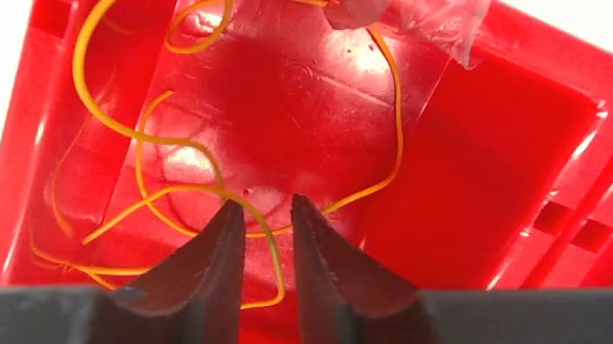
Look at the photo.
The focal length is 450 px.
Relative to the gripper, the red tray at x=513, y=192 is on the right.
